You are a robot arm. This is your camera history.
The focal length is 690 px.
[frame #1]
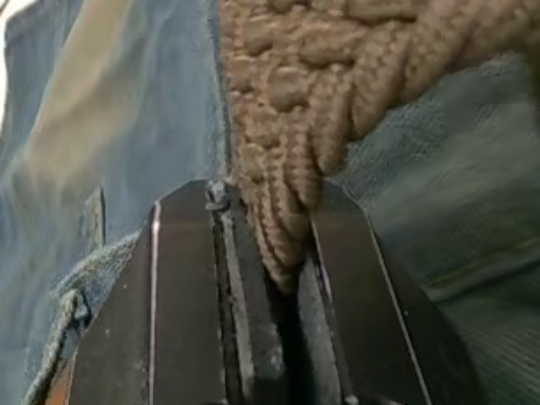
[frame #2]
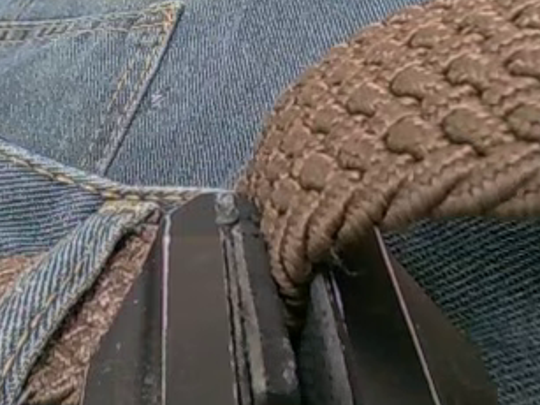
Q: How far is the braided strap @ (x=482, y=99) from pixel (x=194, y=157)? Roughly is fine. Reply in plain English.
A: Looks like 78 millimeters.
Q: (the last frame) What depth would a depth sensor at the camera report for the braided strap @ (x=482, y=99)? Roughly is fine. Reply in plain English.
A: The depth is 65 millimeters.
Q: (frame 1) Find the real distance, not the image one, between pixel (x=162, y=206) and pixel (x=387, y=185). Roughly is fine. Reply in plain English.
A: My estimate is 72 millimeters.
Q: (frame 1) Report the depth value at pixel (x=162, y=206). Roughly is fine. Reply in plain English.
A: Approximately 79 millimeters.
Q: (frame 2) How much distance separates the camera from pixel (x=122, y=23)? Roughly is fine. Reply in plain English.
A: It's roughly 180 millimeters from the lens.
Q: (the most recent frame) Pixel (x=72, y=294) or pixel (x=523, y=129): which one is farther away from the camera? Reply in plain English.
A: Pixel (x=72, y=294), it's more distant.
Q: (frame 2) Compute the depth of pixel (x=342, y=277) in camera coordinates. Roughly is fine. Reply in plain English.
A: Looks like 68 millimeters.
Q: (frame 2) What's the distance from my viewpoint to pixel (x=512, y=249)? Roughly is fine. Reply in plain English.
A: Roughly 96 millimeters from the viewpoint.
